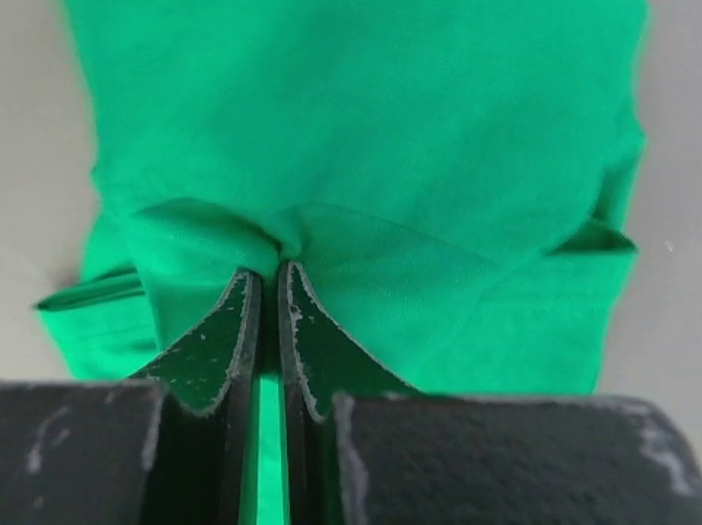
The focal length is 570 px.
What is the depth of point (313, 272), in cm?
15.5
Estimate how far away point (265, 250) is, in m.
0.147
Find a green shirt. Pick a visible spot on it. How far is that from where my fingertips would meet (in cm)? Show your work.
Where the fingertips would meet: at (272, 274), depth ≈ 14.9 cm
Green shirt: at (345, 90), depth ≈ 15.3 cm
Forward = object depth - fingertip depth = 15.3 - 14.9 = 0.4 cm
Right of the fingertips ≈ 1.9 cm
Down from the fingertips ≈ -4.8 cm
Distance = √(forward² + right² + down²) = √(0.4² + 1.9² + (-4.8)²) = 5.2 cm
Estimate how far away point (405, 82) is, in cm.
15.2
